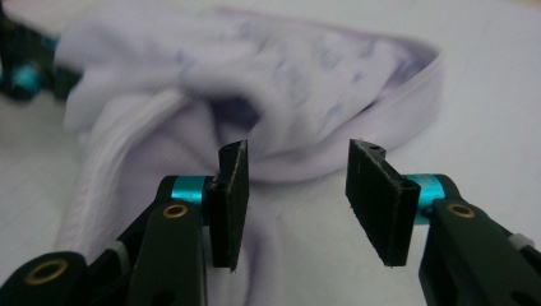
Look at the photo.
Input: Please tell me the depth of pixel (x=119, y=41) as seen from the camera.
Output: 15.2 cm
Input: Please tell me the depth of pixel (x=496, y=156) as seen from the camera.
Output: 17.8 cm
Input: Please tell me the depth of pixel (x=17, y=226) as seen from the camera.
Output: 15.7 cm
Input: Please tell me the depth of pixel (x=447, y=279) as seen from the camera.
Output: 6.2 cm
